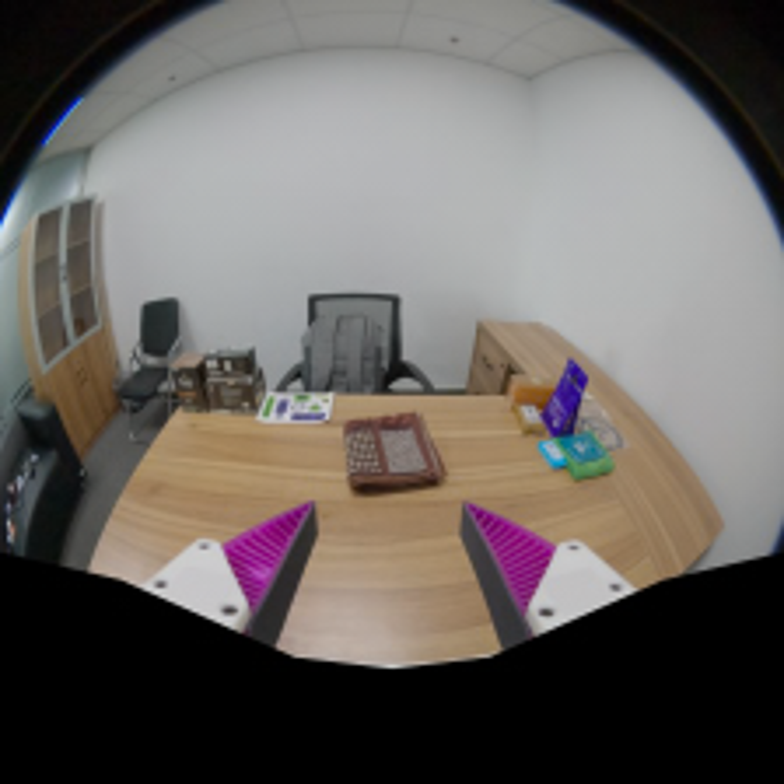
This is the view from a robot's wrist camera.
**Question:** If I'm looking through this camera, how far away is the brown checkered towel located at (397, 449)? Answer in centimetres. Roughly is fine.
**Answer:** Seen from the camera, the brown checkered towel located at (397, 449) lies at a depth of 62 centimetres.

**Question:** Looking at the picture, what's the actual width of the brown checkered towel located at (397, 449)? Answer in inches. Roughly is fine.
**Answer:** The brown checkered towel located at (397, 449) is roughly 7 inches across.

